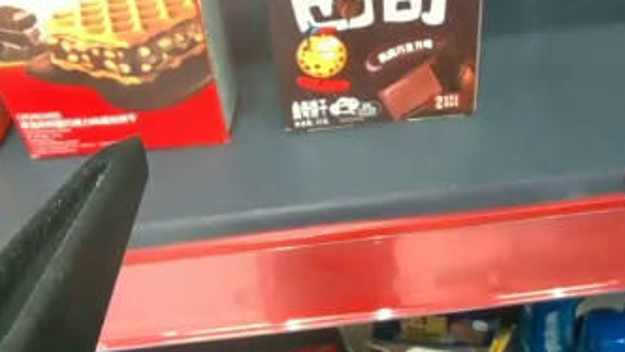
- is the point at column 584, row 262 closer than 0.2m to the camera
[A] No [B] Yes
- A
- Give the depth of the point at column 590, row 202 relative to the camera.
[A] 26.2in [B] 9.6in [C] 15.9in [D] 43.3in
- B
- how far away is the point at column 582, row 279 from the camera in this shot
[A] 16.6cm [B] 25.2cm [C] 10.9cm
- B
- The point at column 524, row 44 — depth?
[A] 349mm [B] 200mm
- A
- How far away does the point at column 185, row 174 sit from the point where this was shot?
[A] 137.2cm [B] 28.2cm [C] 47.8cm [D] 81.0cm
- B
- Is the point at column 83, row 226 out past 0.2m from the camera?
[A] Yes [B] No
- B
